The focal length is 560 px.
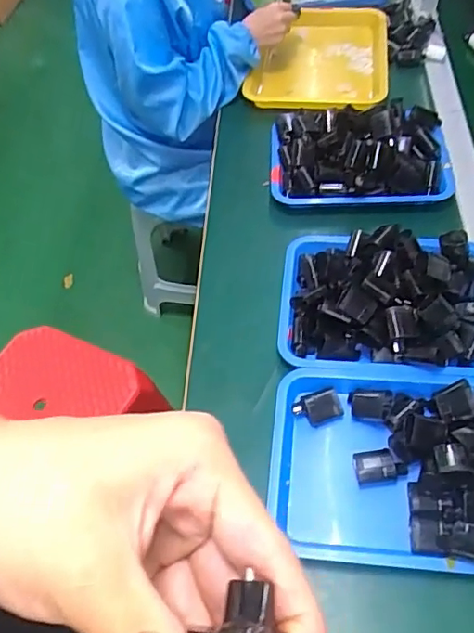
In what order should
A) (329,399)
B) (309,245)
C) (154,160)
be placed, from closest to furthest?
(329,399) → (309,245) → (154,160)

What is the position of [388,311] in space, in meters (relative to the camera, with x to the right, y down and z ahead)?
(0.189, -0.006, 0.690)

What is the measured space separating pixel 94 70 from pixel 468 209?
2.601 feet

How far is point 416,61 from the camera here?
3.645 feet

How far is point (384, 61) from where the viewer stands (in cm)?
111.5

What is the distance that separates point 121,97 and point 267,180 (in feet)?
1.158

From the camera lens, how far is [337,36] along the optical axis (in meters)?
1.197

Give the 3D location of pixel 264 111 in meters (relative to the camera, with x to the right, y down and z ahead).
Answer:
(0.053, -0.380, 1.052)

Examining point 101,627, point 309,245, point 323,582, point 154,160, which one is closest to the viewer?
point 101,627

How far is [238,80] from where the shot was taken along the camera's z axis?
104.9 cm

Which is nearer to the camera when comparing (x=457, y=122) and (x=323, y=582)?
(x=323, y=582)

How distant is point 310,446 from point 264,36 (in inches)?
31.19

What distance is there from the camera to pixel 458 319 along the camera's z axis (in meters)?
0.699

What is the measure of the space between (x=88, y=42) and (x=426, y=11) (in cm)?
71.1

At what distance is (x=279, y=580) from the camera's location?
16.2 centimetres

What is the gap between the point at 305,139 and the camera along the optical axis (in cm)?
91.2

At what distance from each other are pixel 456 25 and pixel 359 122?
478mm

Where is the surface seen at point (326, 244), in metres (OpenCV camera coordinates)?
(0.131, -0.104, 0.809)

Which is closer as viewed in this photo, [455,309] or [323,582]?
[323,582]

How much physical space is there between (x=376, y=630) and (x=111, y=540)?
48.4 centimetres

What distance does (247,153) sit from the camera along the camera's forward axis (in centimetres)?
101.1

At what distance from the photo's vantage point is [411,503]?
1.955 ft

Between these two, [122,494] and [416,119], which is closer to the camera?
[122,494]
